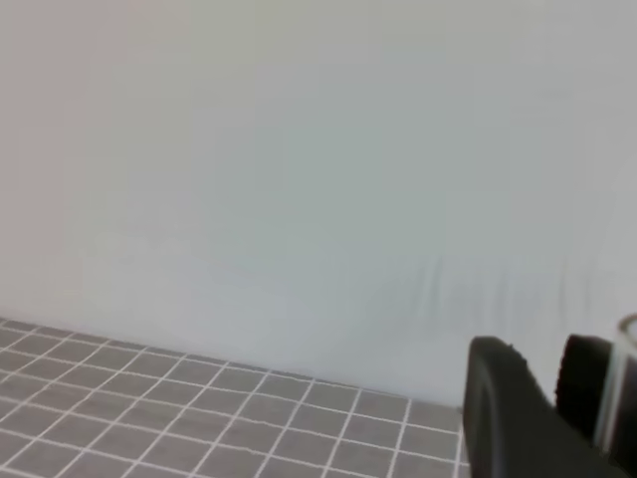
The point at (219,394) is less than 90 cm from camera, true? Answer in JSON.
=> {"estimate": true}
Next: the point at (90,97) or the point at (63,292), which is closer to the camera? Answer in JSON.
=> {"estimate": "point at (90,97)"}
Estimate the distance between the camera and the point at (328,270). In centimeters, please. Answer in JSON.
=> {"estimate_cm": 56.1}
